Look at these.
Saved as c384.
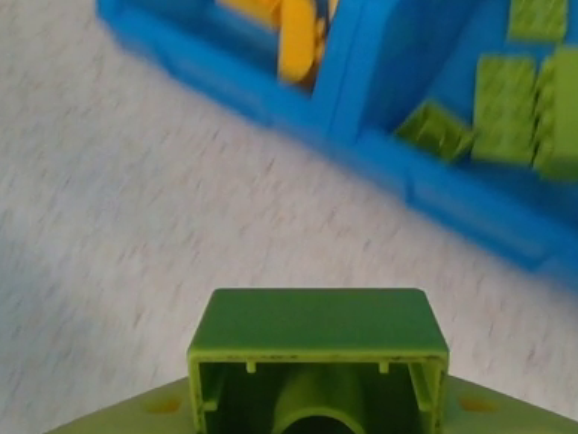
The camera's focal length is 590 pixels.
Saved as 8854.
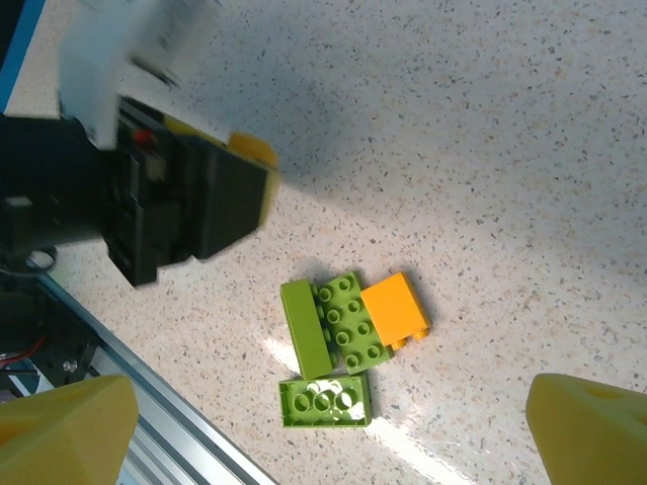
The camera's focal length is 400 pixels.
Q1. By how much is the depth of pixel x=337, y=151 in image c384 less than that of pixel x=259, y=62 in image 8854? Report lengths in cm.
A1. 6.2 cm.

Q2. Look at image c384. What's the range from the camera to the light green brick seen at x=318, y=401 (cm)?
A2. 7.3 cm.

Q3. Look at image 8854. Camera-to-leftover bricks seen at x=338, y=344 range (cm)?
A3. 26.6 cm.

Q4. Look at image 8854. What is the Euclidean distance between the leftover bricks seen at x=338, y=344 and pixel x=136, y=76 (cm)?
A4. 35.6 cm.

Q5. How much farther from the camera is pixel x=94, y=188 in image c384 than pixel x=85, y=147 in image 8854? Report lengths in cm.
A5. 18.2 cm.

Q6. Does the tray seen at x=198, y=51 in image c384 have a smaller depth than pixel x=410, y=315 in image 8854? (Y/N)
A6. N.

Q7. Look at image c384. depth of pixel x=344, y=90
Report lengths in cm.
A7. 25.3 cm.

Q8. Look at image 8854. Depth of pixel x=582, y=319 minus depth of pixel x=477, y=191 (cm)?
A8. -3.4 cm.

